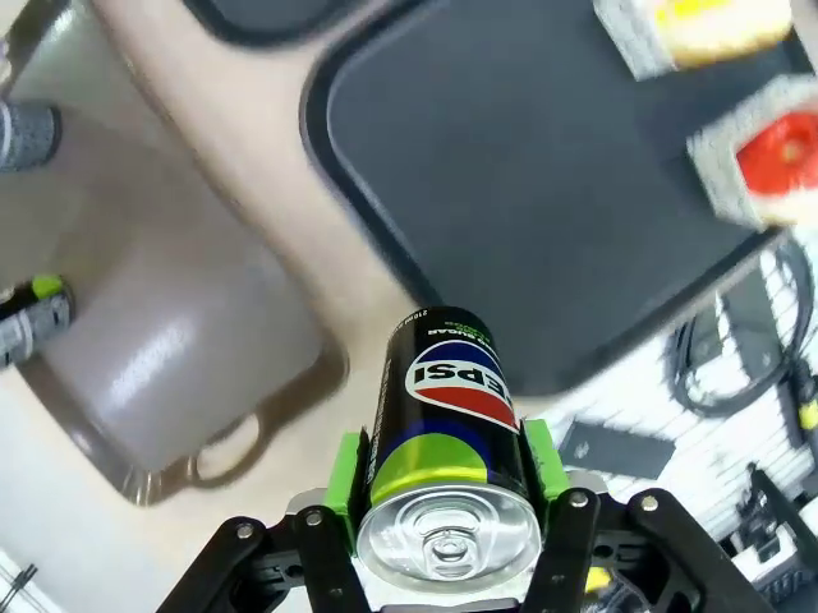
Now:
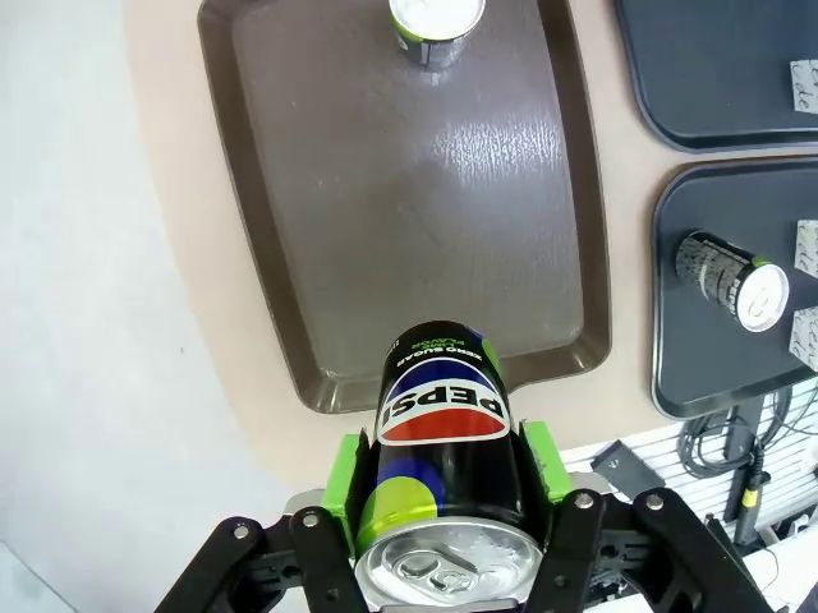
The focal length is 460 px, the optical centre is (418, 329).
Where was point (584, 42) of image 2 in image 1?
[142, 26]
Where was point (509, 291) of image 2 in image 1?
[210, 329]
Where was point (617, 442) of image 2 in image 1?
[575, 424]
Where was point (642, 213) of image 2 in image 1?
[302, 151]
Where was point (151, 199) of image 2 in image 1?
out of view
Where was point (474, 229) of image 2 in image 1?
[142, 282]
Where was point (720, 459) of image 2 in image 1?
[744, 384]
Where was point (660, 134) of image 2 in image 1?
[259, 43]
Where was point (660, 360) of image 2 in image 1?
hidden
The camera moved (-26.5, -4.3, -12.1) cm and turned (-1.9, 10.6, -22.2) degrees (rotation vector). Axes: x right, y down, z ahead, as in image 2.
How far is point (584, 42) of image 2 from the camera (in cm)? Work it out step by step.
Match in image 1: (142, 26)
Lens distortion: too large to triangulate
Estimated depth ≈ 30.7 cm
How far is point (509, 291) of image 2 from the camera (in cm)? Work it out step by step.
Match in image 1: (210, 329)
Lens distortion: too large to triangulate
Estimated depth ≈ 39.4 cm
